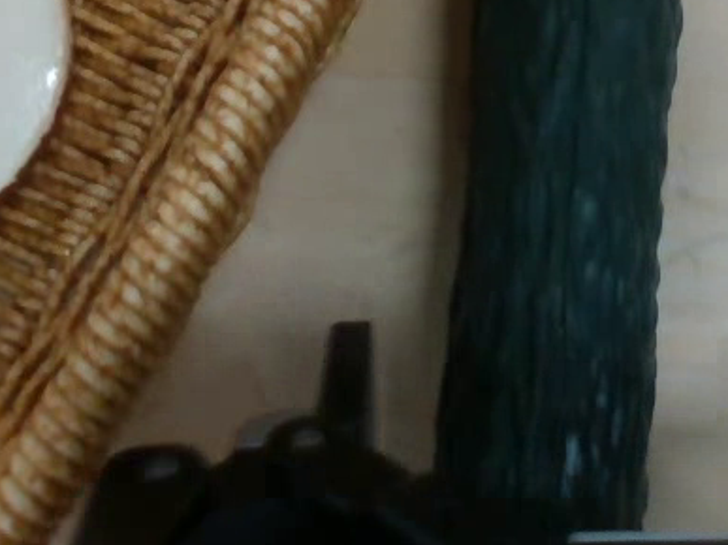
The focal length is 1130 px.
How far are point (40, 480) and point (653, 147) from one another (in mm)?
111

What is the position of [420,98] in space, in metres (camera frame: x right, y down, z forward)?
(0.011, -0.035, 0.226)

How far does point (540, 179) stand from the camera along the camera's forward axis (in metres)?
0.185

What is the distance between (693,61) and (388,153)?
6.3cm

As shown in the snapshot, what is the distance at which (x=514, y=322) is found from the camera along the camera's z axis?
183mm

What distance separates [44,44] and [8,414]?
0.223ft

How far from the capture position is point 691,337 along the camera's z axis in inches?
8.28

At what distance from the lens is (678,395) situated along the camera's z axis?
208 millimetres

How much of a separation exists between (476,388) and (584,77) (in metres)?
0.054

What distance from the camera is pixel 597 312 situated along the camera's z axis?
0.182m

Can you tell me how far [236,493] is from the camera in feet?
0.446

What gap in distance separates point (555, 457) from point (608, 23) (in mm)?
72

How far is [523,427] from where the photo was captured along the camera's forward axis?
0.590 feet

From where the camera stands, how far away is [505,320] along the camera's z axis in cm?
18.4

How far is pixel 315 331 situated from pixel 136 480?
0.281ft

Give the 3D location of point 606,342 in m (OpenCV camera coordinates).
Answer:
(0.039, 0.011, 0.182)

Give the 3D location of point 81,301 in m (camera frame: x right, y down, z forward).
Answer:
(-0.053, 0.005, 0.217)

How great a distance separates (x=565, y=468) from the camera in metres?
0.180
